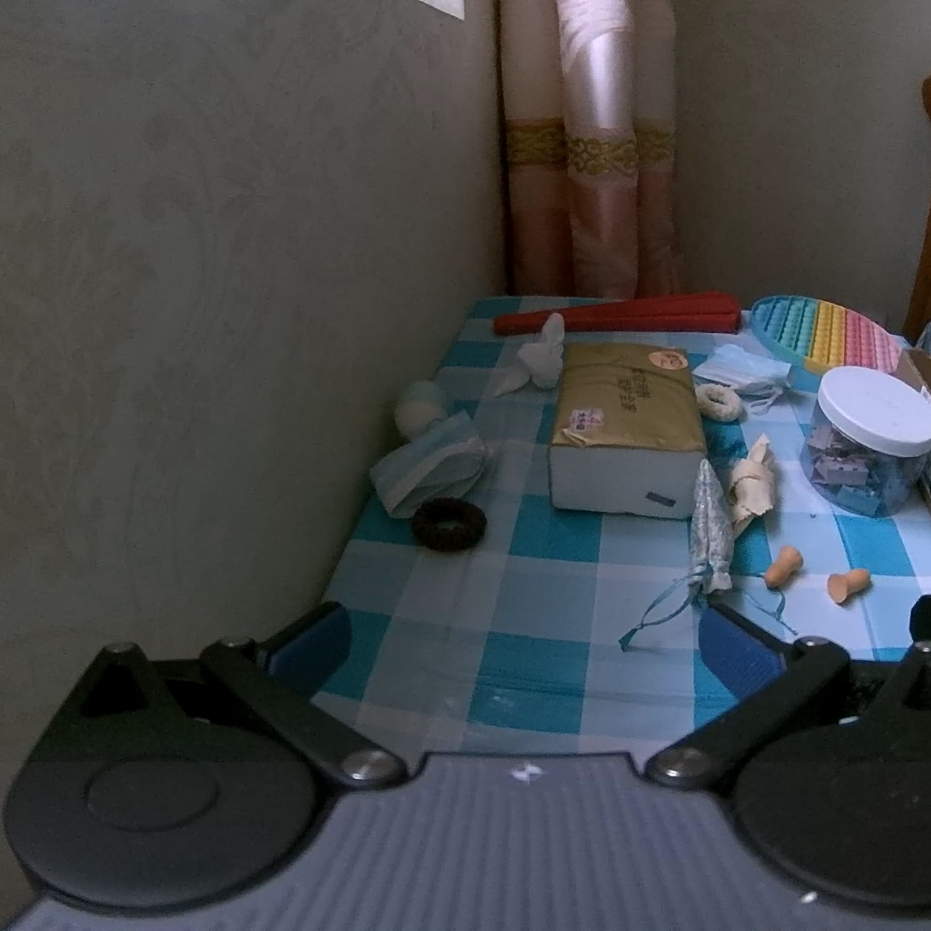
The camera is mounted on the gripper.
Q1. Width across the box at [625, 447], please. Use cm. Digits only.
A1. 9.0

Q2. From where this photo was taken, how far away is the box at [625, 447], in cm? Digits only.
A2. 30.5

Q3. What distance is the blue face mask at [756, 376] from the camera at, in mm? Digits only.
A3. 423

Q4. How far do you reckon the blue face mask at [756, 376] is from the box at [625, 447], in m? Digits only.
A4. 0.197

